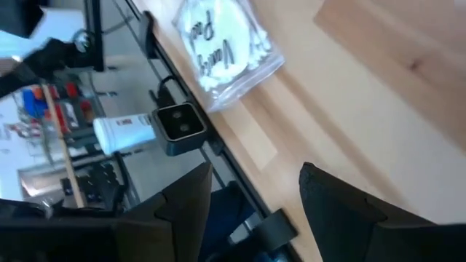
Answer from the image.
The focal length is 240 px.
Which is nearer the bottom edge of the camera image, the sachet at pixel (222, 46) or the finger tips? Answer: the finger tips
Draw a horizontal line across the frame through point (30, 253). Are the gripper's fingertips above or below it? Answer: above
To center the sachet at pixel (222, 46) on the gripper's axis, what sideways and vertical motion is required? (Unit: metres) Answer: left 0.020m, up 0.053m
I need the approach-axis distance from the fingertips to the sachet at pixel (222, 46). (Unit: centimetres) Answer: roughly 11.3cm
